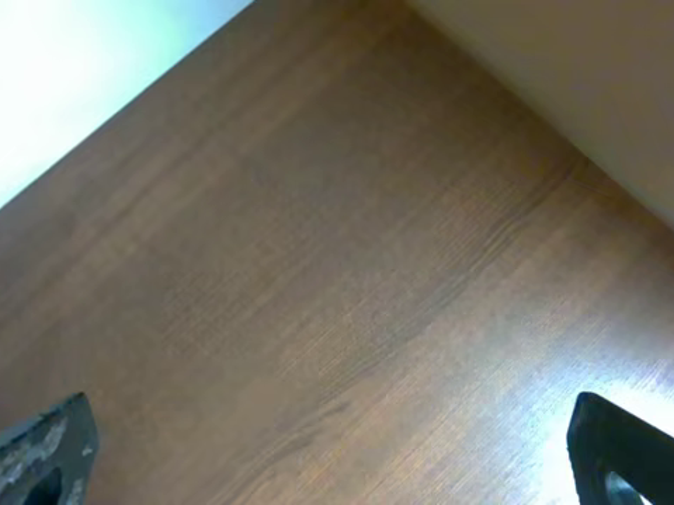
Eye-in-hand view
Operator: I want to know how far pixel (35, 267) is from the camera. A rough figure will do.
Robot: 49 centimetres
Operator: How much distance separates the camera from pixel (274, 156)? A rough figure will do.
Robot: 51 centimetres
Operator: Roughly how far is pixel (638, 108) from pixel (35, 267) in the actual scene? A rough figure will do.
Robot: 63 centimetres
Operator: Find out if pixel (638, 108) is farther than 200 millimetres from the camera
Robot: yes
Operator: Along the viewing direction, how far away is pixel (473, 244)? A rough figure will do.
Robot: 48 centimetres
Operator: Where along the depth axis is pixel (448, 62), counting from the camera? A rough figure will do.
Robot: 53 centimetres
